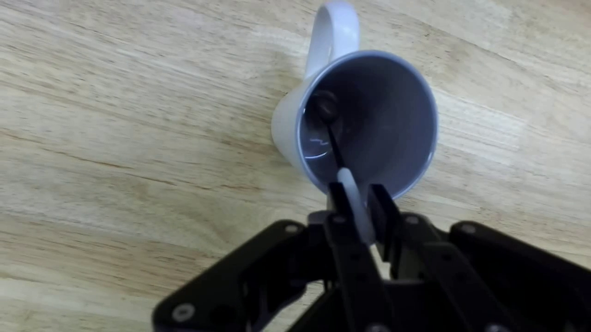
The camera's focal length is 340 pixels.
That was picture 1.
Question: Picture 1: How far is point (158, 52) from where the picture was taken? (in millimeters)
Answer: Looks like 269 millimetres.

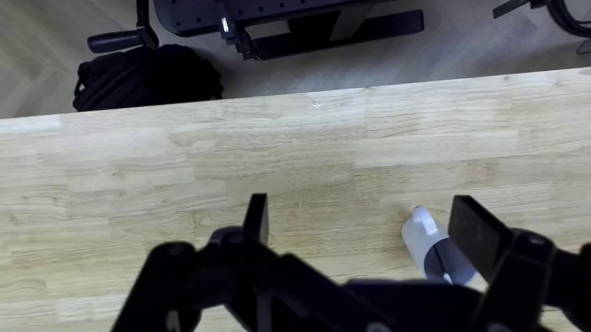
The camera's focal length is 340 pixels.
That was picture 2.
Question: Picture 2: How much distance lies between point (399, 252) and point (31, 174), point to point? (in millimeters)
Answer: Close to 674 millimetres.

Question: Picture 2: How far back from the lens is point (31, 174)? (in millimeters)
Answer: Approximately 601 millimetres.

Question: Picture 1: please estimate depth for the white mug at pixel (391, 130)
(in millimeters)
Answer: Estimated at 230 millimetres.

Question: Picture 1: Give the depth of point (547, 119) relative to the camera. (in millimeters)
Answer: Close to 369 millimetres.

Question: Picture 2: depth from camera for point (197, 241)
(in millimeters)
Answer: Close to 621 millimetres.

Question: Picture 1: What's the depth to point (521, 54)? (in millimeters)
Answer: It's roughly 349 millimetres from the lens.

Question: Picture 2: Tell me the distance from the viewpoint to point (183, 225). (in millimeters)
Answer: 615 millimetres, roughly.

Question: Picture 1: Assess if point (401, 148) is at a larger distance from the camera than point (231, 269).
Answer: yes

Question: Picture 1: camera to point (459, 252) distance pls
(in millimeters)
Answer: 100 millimetres from the camera.

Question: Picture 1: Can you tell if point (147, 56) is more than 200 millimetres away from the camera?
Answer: yes

